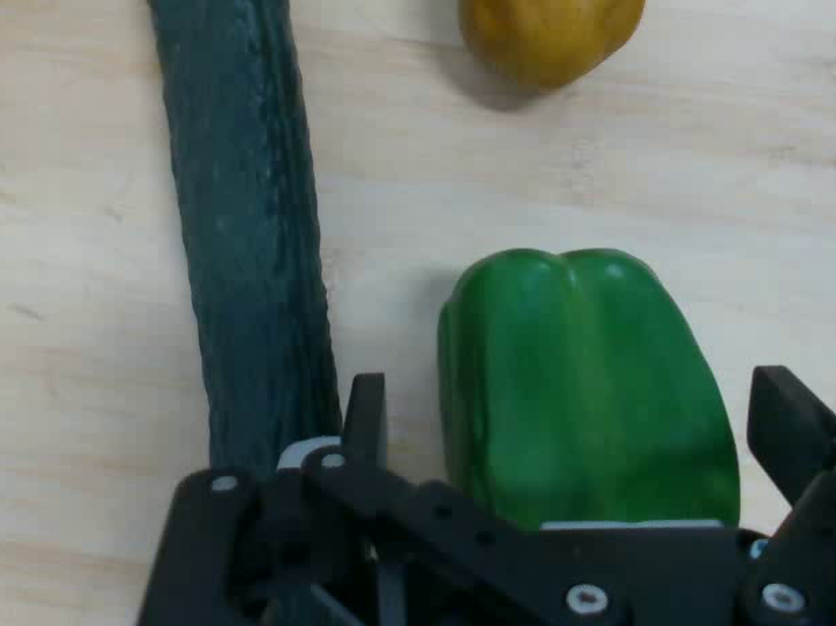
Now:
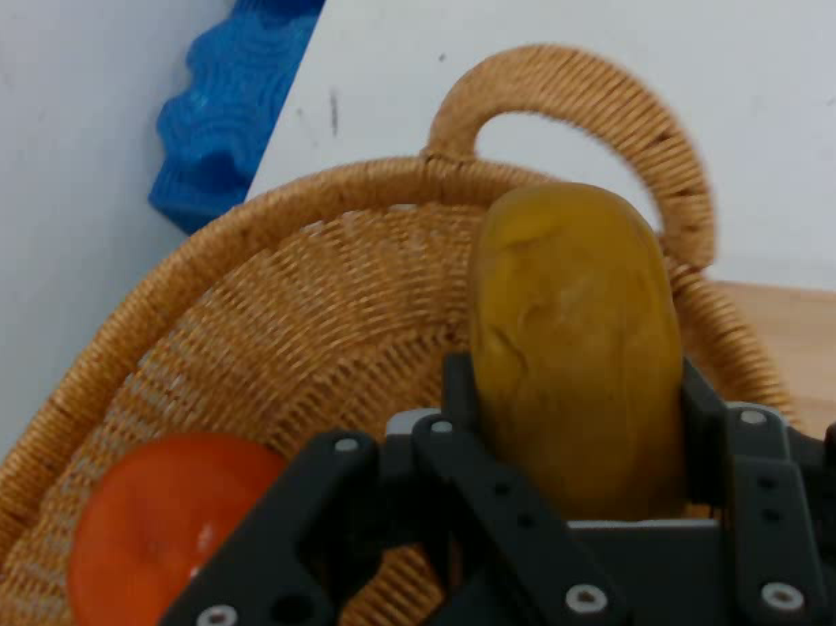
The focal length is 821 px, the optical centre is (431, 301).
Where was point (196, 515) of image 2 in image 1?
out of view
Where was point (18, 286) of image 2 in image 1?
out of view
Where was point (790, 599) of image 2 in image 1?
on the gripper
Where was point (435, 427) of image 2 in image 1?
on the gripper
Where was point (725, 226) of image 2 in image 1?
out of view
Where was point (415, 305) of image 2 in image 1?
out of view
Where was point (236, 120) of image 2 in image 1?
out of view
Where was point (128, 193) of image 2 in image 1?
out of view
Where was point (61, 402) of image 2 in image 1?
out of view
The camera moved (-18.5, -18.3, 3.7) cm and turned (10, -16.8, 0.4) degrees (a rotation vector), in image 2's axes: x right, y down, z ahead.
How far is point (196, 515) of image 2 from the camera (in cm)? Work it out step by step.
Same point in image 1: out of view, so can't triangulate
Depth ≈ 28.5 cm
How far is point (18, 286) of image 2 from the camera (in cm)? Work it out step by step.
Same point in image 1: out of view, so can't triangulate
Depth ≈ 45.2 cm
